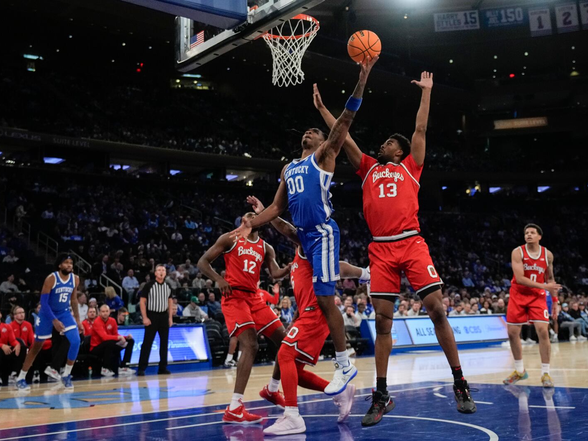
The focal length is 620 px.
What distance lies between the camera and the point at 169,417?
6327mm

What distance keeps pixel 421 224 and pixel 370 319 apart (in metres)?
18.9

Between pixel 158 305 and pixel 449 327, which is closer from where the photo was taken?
pixel 449 327

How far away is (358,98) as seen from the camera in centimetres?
525

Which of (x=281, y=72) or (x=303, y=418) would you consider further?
(x=281, y=72)

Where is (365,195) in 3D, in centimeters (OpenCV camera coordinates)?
(66, -23, 567)

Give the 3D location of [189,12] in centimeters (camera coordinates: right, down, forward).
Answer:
(-123, -245, 731)

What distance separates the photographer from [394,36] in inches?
1375

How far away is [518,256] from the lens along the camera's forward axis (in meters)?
8.56

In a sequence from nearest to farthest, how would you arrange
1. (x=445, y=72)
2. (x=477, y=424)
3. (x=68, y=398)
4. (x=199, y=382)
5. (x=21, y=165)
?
(x=477, y=424)
(x=68, y=398)
(x=199, y=382)
(x=21, y=165)
(x=445, y=72)

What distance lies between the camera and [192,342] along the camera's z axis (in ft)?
45.1

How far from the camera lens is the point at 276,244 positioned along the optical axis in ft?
87.0

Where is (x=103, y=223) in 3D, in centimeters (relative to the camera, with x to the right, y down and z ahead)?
(-716, 12, 2319)

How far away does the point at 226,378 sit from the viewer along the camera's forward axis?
35.9 feet

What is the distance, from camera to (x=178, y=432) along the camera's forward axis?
536 centimetres

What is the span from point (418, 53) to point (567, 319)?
20424mm

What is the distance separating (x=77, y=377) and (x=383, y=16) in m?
25.6

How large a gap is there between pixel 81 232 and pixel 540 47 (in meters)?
27.1

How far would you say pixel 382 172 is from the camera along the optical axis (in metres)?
5.65

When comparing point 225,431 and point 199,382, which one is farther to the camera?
point 199,382

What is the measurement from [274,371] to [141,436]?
1.55m

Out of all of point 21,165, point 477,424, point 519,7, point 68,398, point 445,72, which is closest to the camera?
point 477,424

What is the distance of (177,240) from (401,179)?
1931 centimetres
